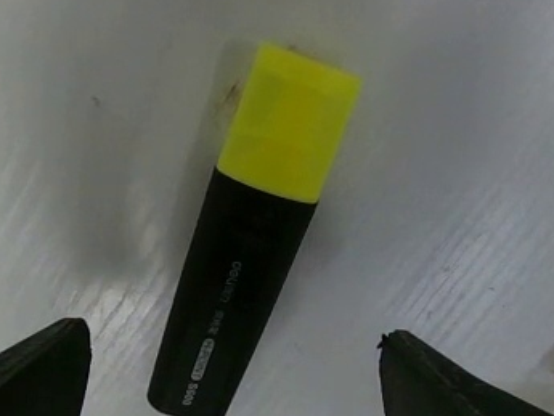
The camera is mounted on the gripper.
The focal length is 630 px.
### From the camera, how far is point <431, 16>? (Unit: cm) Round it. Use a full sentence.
Along the camera's viewing axis, point <431, 16> is 16 centimeters out.

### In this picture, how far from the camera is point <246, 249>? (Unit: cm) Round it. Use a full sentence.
The distance between the lens and point <246, 249> is 16 centimeters.

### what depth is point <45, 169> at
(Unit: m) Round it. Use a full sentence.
The depth of point <45, 169> is 0.16 meters.

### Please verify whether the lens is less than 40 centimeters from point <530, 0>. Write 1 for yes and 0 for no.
1

